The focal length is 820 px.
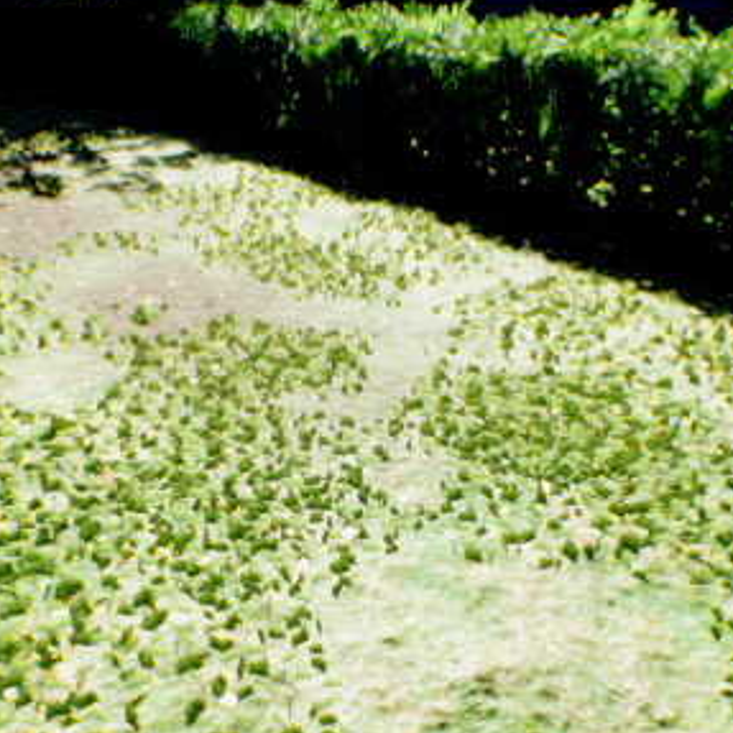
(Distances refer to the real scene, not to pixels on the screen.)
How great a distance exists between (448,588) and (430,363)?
2.91 m

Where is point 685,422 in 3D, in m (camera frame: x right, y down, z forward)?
(2.41, 0.46, 6.16)

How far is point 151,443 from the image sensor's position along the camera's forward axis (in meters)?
5.40

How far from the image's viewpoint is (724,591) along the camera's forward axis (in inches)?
174

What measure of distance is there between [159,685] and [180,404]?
9.26ft

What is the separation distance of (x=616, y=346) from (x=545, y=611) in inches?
146

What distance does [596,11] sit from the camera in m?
19.0

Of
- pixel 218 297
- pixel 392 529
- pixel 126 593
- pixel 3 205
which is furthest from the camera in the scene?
pixel 3 205

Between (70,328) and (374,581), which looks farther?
(70,328)

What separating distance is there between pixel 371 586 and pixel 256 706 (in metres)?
0.98

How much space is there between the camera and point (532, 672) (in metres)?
3.70

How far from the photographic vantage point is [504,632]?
12.9 ft

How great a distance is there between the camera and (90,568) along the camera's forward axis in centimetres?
420

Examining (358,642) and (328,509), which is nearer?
(358,642)

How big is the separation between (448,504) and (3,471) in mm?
2837

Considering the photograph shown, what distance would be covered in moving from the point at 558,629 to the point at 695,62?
762cm

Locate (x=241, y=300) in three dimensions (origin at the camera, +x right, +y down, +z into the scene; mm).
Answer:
(-1233, -600, 8223)

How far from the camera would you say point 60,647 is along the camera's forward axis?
363cm

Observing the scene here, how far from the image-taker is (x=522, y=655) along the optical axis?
3.79 m

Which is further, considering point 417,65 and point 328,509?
point 417,65

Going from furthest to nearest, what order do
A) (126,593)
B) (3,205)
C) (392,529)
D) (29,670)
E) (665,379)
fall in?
(3,205) → (665,379) → (392,529) → (126,593) → (29,670)

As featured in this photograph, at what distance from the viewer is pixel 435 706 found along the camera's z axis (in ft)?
11.4

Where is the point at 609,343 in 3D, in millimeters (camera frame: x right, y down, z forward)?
(2176, -158, 7430)
